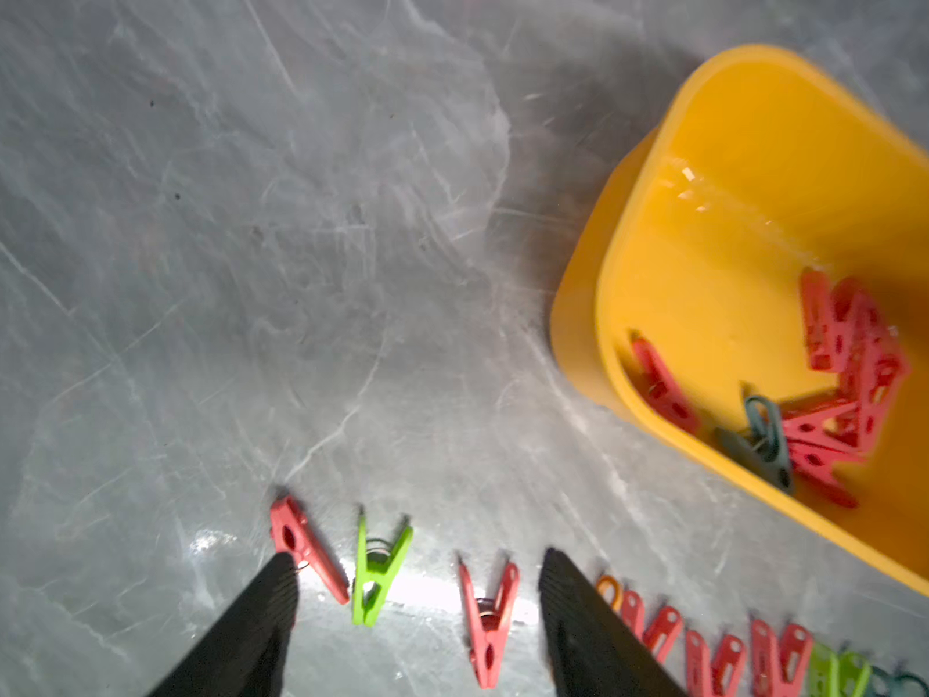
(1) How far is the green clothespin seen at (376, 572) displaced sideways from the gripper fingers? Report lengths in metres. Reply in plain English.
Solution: The left/right gap between the gripper fingers and the green clothespin seen at (376, 572) measures 0.024 metres to the left.
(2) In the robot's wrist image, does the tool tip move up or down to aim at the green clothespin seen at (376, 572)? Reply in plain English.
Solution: To point right at the green clothespin seen at (376, 572), the image-frame shift for the gripper is down.
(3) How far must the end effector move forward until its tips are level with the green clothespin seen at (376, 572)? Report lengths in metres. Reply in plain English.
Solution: The approach depth from the fingertips to the green clothespin seen at (376, 572) is about 0.061 metres.
